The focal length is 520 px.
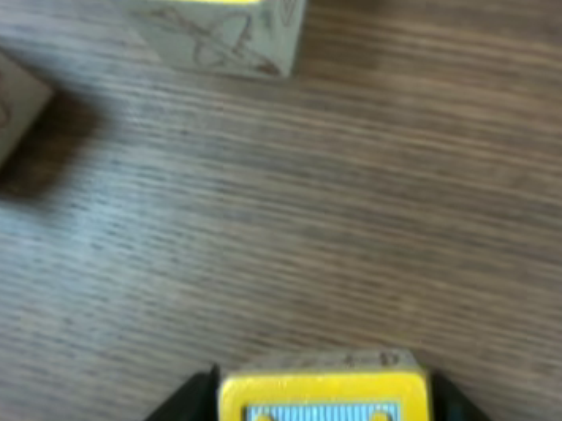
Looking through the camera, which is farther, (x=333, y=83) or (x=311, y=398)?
(x=333, y=83)

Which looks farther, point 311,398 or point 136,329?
point 136,329

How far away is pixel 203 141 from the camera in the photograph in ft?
0.374

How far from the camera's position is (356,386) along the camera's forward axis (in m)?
0.073

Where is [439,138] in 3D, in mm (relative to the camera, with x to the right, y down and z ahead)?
(33, -15, 105)

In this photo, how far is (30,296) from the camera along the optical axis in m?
0.115

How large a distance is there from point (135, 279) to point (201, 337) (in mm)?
19

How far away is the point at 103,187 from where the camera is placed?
116 millimetres

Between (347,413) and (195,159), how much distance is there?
6.4cm

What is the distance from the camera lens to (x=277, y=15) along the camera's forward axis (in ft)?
0.311

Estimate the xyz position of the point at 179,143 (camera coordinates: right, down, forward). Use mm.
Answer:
(-22, -15, 115)

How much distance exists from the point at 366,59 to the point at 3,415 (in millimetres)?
108

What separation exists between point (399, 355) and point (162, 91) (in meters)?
0.076

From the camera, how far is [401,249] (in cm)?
10.3

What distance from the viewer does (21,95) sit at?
0.368ft

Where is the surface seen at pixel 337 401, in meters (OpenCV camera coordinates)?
(0.008, 0.027, 0.073)

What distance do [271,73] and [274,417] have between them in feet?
0.227

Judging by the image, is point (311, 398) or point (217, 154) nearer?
point (311, 398)

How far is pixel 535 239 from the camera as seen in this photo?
0.098 metres

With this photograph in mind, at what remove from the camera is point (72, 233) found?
0.380 ft

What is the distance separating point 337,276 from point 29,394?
2.75 inches
